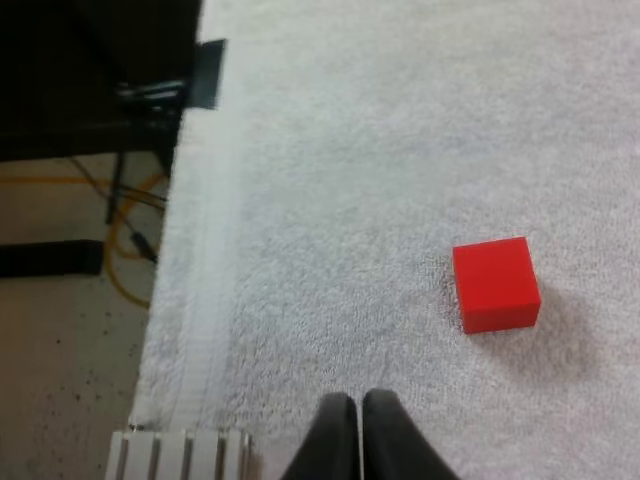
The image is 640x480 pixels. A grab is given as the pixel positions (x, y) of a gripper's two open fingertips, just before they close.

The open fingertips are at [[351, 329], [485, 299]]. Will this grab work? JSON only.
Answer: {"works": false, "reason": "finger_hits_object"}

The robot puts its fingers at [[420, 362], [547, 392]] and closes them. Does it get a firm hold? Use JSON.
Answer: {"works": false, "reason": "misses"}

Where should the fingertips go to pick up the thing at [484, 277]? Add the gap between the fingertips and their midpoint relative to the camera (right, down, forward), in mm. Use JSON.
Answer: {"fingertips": [[438, 301], [549, 289]], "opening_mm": 59, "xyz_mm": [89, 25, 337]}

